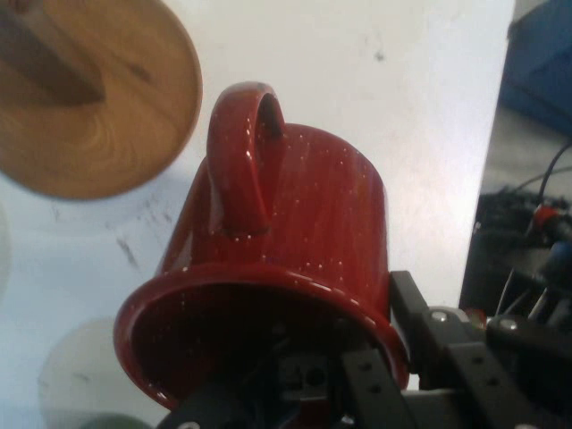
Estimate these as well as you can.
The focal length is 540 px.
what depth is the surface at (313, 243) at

Approx. 14.3 centimeters

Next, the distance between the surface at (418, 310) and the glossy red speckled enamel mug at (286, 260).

Approx. 4.0 centimeters

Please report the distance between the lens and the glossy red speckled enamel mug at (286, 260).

Approx. 13.4 centimeters

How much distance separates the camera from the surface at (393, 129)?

Approx. 36.8 centimeters

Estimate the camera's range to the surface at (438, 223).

Approx. 36.7 centimeters

